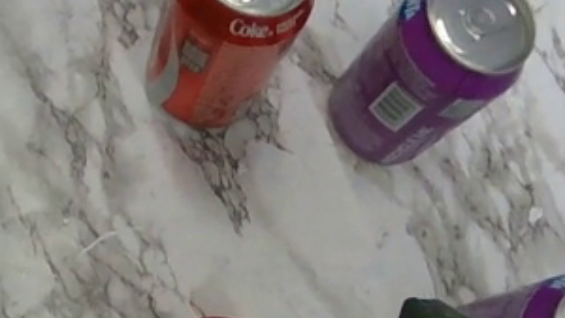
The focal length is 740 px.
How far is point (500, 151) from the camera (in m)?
0.454
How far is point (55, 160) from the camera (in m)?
0.392
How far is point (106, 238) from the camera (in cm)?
38.7
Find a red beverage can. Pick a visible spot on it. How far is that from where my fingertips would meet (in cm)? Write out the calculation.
Where the fingertips would meet: pixel (178, 312), depth ~ 14.9 cm
Red beverage can: pixel (240, 0), depth ~ 30.9 cm
Forward = object depth - fingertip depth = 30.9 - 14.9 = 16.0 cm
Right of the fingertips ~ 1.8 cm
Down from the fingertips ~ -11.0 cm
Straight-line distance = sqrt(forward**2 + right**2 + down**2) = sqrt(16.0**2 + 1.8**2 + (-11.0)**2) = 19.5 cm
